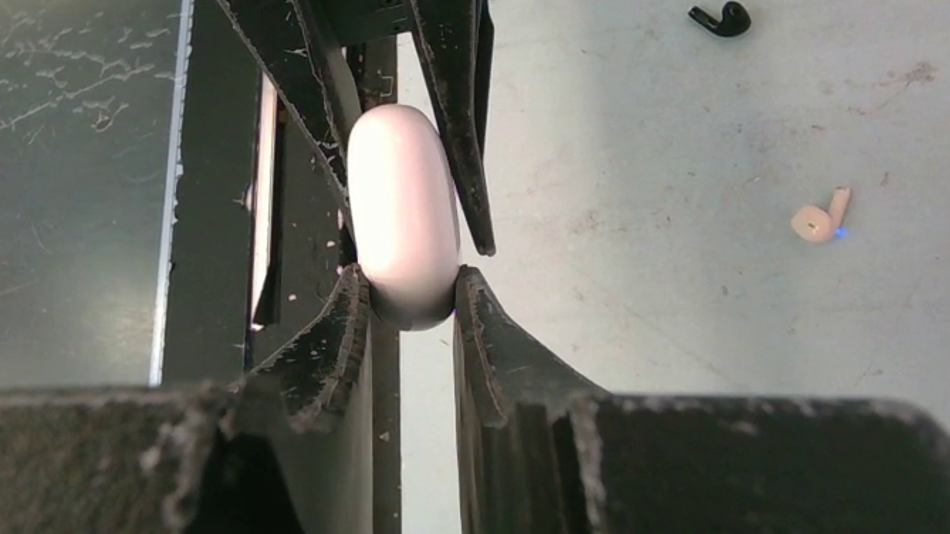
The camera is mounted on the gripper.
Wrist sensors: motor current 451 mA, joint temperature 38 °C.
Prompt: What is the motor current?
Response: 451 mA

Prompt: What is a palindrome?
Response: It is a word or phrase that reads the same forwards and backwards.

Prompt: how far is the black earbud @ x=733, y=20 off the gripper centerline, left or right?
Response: 163 mm to the right

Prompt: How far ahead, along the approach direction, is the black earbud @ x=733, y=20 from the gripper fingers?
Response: 193 mm

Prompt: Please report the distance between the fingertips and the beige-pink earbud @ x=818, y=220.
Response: 227 mm

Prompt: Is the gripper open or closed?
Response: It is closed around a white object.

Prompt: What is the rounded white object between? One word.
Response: Fingers

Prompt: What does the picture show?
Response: A dark gripper holds a smooth, rounded white object above a scuffed pale surface where a black earbud and a beige-pink earbud lie.

